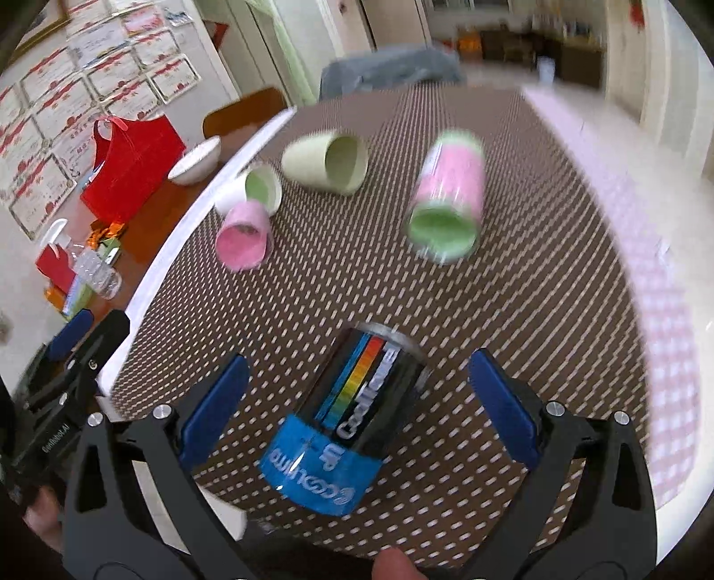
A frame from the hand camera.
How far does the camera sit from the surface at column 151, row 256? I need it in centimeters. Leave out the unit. 43.3
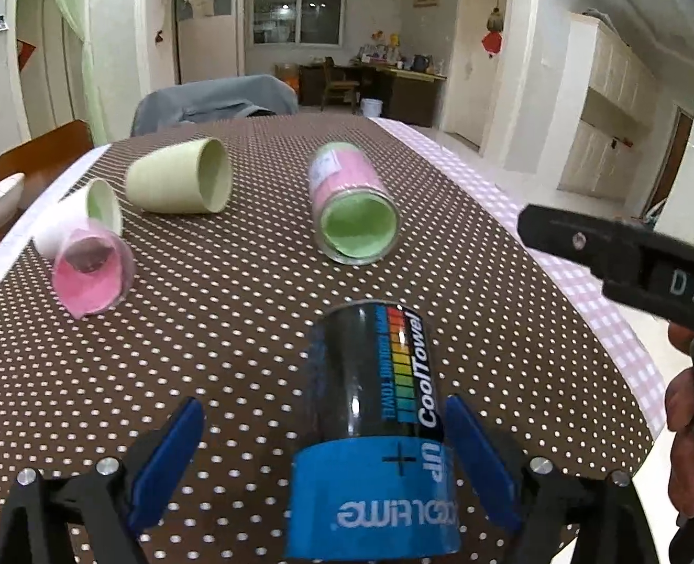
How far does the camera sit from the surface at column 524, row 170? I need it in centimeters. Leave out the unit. 294.8
